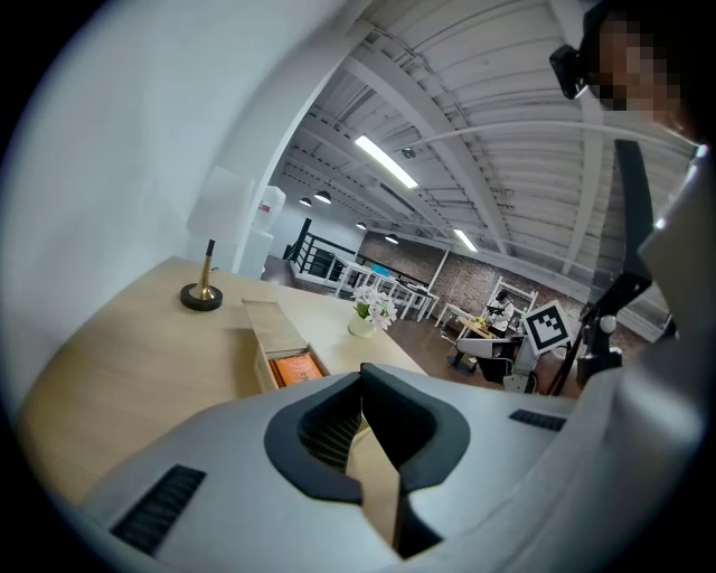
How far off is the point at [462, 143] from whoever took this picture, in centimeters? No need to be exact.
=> Depth: 147 centimeters.
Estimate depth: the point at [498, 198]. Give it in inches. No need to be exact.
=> 85 inches.
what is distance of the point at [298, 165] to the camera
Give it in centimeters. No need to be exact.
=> 382 centimeters, roughly.
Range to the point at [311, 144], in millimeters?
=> 2902 millimeters or so.
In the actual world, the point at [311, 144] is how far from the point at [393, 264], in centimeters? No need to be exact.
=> approx 368 centimeters
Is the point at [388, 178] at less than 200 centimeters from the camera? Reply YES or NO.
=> NO
